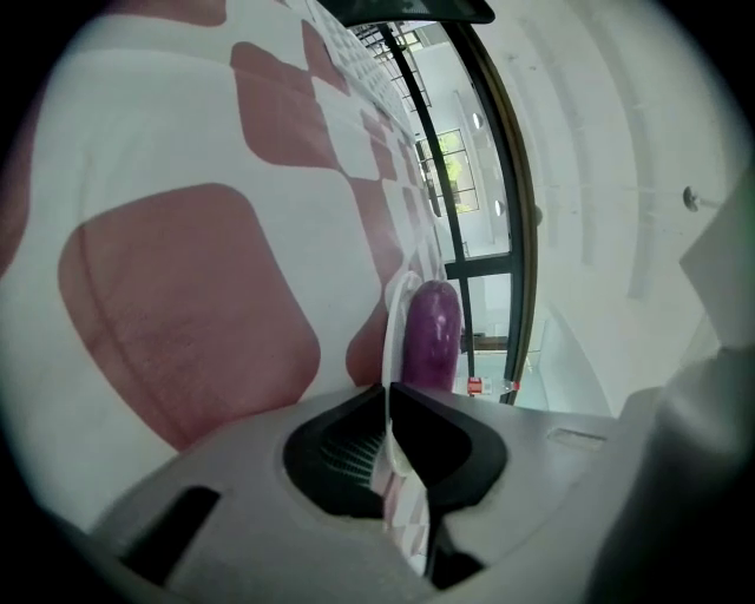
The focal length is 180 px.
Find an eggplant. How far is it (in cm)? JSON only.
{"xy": [429, 336], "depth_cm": 13.4}
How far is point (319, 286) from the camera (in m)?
0.081
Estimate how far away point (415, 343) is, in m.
0.136
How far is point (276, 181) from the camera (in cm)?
6.1
